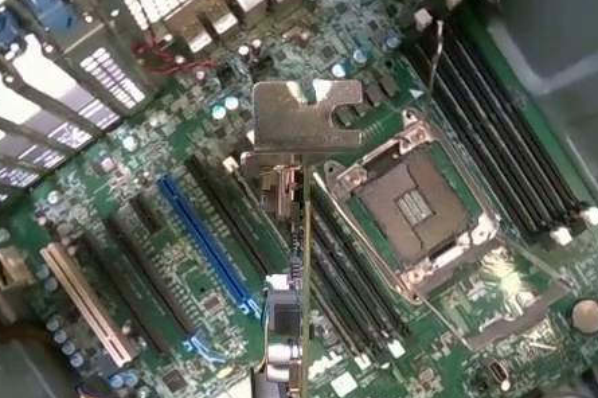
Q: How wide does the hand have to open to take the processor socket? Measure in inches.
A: 3.0 inches
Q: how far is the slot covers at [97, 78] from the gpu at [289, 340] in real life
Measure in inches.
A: 6.8 inches
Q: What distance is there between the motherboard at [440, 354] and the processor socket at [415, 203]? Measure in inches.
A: 3.7 inches
